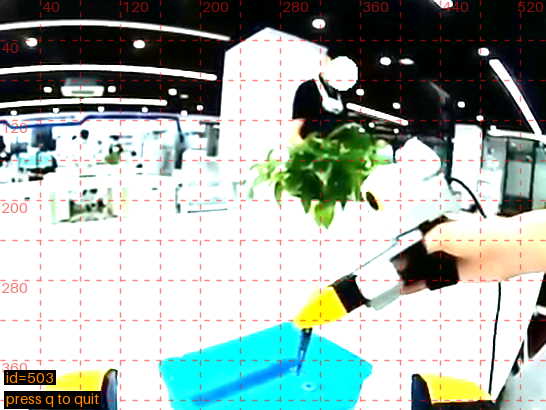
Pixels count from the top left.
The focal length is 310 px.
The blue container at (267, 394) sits 0.3 meters from the camera.
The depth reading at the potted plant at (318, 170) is 0.7 meters.
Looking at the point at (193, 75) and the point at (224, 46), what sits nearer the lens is the point at (224, 46).
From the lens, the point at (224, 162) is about 3.1 meters away.
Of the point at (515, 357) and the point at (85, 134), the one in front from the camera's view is the point at (515, 357).
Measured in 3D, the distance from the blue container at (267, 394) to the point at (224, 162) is 2.9 meters.
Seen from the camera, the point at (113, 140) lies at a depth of 4.7 meters.
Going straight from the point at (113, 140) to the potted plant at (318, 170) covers 5.0 meters.
